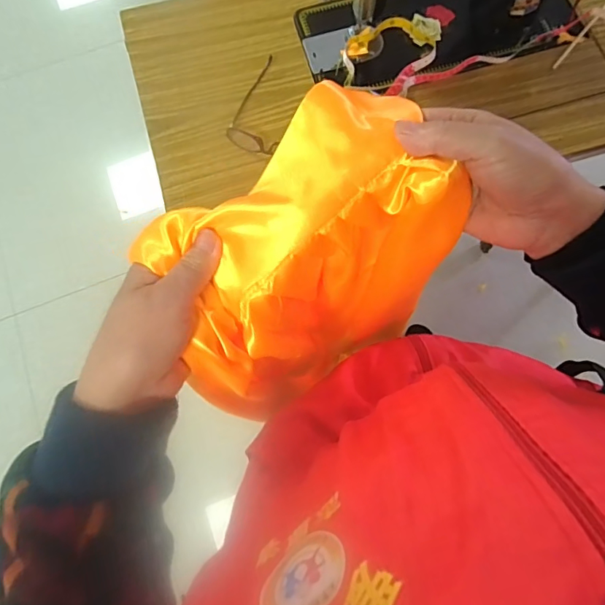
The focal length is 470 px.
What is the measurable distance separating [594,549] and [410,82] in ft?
2.08

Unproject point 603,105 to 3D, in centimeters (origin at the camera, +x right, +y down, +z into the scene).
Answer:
(42.2, -27.7, 62.4)

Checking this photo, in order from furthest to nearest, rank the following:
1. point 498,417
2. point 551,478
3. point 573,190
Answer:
point 573,190 → point 498,417 → point 551,478

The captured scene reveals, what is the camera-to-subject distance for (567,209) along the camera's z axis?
0.842 feet

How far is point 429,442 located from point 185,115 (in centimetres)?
57.6

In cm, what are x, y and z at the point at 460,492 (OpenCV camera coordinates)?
(6.1, 7.2, 19.0)

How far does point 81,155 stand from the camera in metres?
1.40

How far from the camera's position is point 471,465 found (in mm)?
198

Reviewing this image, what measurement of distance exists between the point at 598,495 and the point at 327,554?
102 millimetres

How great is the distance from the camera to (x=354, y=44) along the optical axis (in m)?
0.65

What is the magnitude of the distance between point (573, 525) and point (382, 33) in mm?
705

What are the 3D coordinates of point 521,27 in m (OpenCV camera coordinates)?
(0.335, -0.421, 0.670)

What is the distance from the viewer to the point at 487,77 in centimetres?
64.4

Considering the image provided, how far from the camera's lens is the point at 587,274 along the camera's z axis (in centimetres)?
29.0

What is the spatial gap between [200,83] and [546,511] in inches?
26.12

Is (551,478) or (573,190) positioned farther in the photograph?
(573,190)

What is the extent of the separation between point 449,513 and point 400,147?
0.619 feet

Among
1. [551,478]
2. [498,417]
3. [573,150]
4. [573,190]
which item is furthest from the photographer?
[573,150]

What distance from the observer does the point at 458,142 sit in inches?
10.00

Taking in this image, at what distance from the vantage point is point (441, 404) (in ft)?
0.86

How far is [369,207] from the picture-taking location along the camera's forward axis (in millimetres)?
290

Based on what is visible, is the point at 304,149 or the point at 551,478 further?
the point at 304,149

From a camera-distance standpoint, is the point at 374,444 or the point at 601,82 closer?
the point at 374,444
